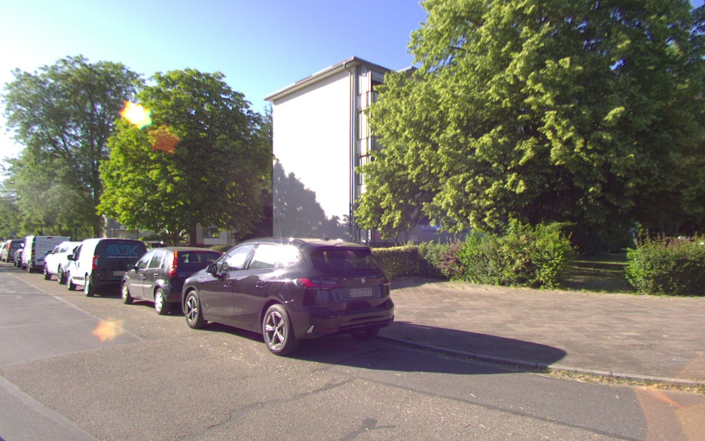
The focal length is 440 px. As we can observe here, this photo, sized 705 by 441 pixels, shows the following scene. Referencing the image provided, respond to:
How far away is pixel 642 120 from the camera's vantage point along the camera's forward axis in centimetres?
1331

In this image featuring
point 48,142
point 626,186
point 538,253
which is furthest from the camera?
point 48,142

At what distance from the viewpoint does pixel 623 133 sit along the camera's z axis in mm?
13632

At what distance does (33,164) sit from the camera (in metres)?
44.5

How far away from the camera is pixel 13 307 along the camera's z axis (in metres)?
10.4

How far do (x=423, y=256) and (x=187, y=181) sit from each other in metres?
12.3

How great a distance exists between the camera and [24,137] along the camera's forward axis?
144 feet

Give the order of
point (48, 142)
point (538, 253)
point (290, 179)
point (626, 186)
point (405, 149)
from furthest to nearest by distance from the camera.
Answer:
1. point (48, 142)
2. point (290, 179)
3. point (405, 149)
4. point (626, 186)
5. point (538, 253)

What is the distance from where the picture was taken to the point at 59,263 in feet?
56.1

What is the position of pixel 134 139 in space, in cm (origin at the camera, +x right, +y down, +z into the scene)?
(-1127, -409, 2276)

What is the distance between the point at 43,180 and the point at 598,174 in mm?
51464

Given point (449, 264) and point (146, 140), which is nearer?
point (449, 264)

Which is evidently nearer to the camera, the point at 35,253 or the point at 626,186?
the point at 626,186

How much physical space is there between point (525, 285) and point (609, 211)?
12.2 ft

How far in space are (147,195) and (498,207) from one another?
1700 centimetres

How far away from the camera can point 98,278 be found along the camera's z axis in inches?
503

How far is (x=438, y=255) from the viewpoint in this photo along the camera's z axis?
49.9ft

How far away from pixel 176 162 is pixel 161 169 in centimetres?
75

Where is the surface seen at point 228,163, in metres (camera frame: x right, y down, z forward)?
(-6.45, -2.85, 22.80)

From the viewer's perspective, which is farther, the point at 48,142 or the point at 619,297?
the point at 48,142

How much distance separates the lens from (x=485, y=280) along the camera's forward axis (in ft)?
45.5

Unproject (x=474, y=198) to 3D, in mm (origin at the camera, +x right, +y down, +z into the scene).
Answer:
(4023, -715, 14571)

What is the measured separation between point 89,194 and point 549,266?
159 ft
